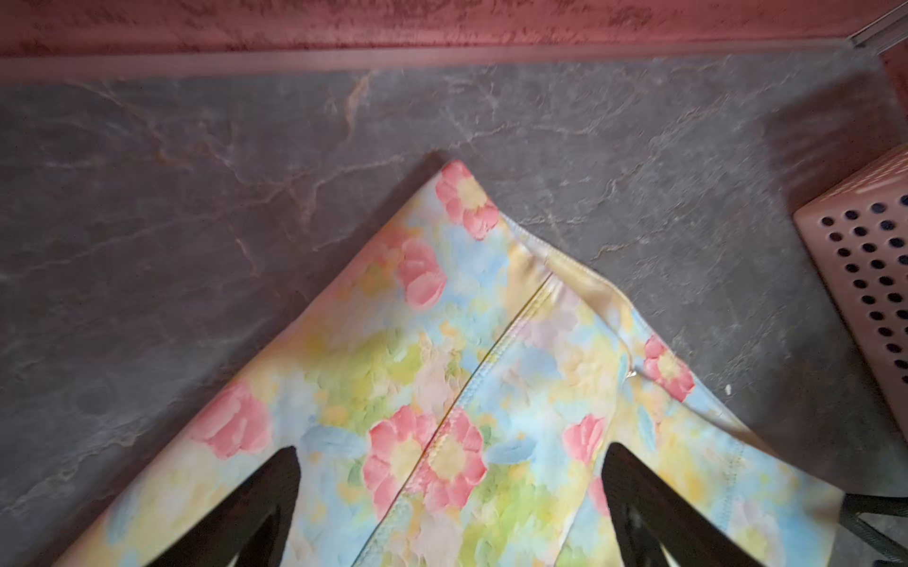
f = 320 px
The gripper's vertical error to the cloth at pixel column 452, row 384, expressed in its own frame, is 1.6 inches down.
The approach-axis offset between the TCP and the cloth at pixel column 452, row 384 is 2.8 inches.
